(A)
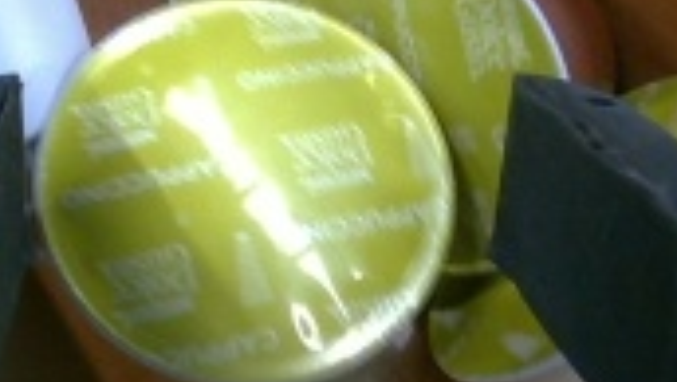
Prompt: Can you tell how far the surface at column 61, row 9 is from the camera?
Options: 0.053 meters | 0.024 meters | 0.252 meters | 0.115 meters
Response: 0.115 meters

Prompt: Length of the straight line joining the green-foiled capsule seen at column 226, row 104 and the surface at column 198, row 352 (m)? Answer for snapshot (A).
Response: 0.032 meters

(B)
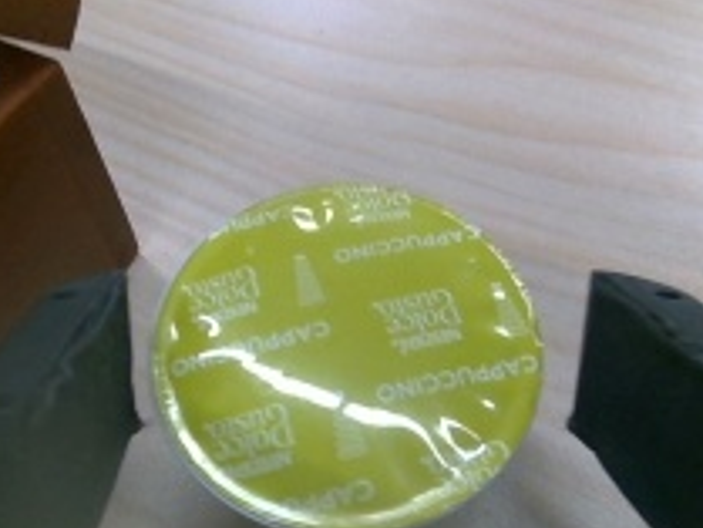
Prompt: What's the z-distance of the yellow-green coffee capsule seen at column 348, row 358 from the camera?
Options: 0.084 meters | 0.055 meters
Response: 0.084 meters

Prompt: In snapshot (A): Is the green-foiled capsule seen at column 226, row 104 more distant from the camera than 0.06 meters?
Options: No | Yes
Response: Yes

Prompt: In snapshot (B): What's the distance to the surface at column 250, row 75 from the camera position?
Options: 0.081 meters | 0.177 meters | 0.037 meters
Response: 0.177 meters

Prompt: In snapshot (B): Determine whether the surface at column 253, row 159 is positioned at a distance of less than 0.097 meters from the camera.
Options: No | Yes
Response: No

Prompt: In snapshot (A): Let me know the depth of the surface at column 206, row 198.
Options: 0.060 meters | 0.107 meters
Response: 0.107 meters

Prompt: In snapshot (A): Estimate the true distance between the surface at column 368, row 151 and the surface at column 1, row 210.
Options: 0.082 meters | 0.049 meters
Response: 0.049 meters

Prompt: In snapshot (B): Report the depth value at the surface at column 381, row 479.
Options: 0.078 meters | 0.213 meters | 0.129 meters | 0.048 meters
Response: 0.078 meters

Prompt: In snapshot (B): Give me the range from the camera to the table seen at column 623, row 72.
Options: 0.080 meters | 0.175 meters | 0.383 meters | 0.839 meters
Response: 0.175 meters

